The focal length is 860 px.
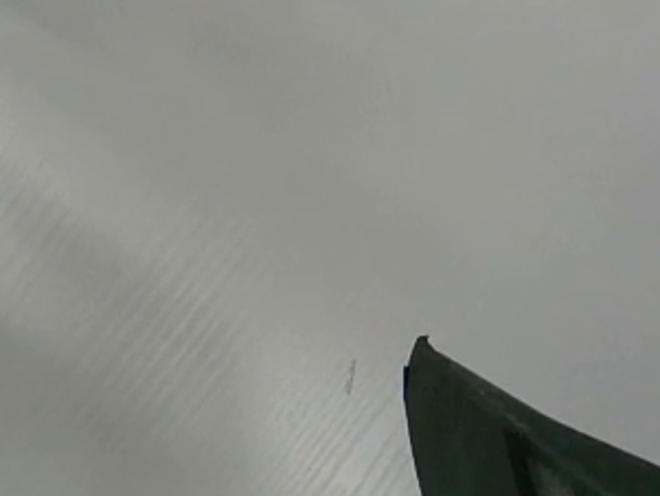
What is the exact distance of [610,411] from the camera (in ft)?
1.11

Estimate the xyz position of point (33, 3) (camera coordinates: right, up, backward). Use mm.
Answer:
(-112, 93, -315)

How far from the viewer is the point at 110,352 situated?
0.30 metres

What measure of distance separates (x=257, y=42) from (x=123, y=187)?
7.6 cm

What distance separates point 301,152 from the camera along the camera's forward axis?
0.33 metres

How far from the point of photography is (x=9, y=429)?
11.58 inches

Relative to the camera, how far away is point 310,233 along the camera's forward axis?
32.5 centimetres

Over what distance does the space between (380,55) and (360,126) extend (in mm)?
29

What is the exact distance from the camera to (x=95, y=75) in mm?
316

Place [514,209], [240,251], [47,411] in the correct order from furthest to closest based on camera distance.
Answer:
[514,209] > [240,251] > [47,411]

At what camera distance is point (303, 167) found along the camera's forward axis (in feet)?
1.07

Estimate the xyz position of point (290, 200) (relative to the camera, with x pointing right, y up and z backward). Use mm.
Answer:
(-15, 18, -325)

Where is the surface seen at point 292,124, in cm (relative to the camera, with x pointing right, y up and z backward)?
(-1.5, 4.7, -32.9)

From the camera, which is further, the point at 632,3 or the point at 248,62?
the point at 632,3

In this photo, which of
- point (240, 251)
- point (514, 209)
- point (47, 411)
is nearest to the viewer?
point (47, 411)

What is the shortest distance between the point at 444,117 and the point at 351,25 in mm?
50

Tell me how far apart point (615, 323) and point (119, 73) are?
20.9cm

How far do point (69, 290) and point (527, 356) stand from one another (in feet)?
0.56

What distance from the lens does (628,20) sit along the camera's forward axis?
1.183 ft

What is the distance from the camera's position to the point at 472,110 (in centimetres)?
34.3

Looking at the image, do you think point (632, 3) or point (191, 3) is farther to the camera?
point (632, 3)

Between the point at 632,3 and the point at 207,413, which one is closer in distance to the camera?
the point at 207,413

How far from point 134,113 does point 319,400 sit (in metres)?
0.13
